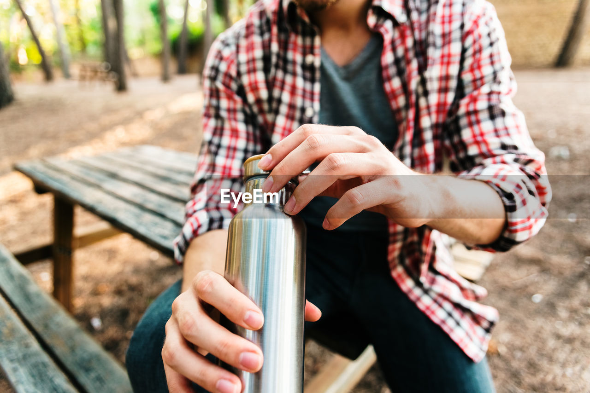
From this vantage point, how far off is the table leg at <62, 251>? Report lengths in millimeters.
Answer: 1526
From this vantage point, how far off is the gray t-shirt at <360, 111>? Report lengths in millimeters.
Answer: 832
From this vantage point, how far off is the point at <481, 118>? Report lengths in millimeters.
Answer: 741
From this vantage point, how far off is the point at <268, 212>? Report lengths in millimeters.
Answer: 513
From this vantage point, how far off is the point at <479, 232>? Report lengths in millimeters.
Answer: 689
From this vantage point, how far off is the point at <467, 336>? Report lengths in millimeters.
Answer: 736
